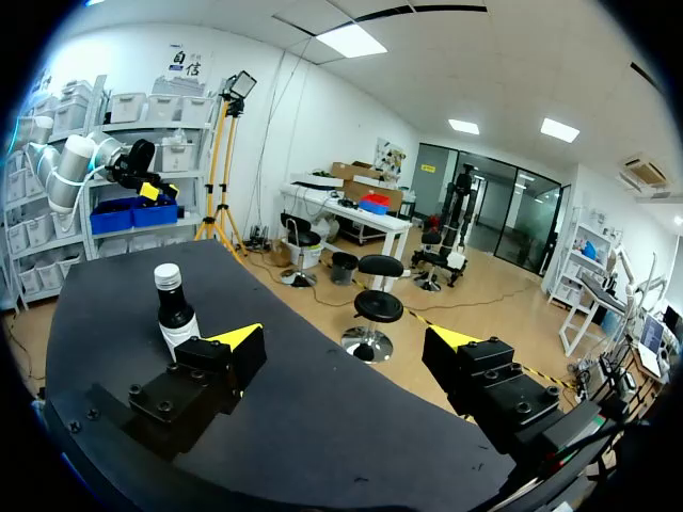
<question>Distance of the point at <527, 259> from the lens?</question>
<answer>approximately 3.91 m</answer>
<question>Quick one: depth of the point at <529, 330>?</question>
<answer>approximately 1.81 m</answer>
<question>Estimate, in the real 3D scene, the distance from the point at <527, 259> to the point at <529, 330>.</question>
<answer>approximately 3.01 m</answer>
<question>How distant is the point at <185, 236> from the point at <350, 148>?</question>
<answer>approximately 2.78 m</answer>
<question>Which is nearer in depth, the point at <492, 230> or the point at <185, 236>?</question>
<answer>the point at <185, 236></answer>
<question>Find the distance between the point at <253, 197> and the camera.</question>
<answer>approximately 2.49 m</answer>
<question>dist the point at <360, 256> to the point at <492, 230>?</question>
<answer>approximately 3.51 m</answer>
